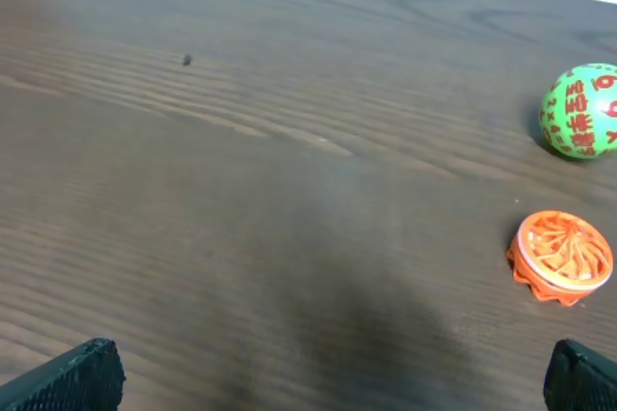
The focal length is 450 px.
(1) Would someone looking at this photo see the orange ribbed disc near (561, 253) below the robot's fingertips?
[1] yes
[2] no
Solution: [2]
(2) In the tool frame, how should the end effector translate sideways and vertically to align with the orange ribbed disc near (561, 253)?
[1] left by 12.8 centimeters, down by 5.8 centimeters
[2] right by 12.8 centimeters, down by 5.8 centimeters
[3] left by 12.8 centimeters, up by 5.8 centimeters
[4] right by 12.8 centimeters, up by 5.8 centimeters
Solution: [2]
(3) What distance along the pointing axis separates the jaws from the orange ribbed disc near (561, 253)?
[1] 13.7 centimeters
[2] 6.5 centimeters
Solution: [1]
